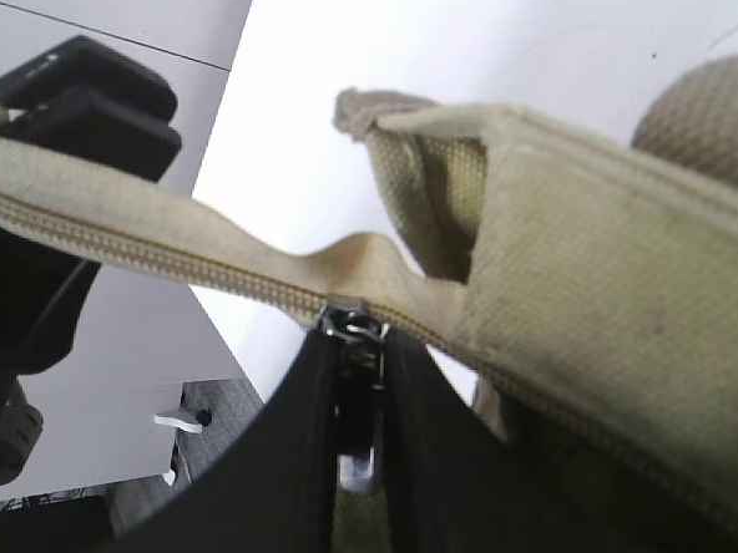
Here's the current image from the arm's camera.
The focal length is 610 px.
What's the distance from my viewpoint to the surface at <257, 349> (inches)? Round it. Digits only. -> 20
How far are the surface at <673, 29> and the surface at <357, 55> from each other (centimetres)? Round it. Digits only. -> 21
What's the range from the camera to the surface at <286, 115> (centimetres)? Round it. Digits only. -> 47
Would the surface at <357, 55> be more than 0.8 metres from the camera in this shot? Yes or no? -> No
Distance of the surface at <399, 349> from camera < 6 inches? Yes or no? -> Yes
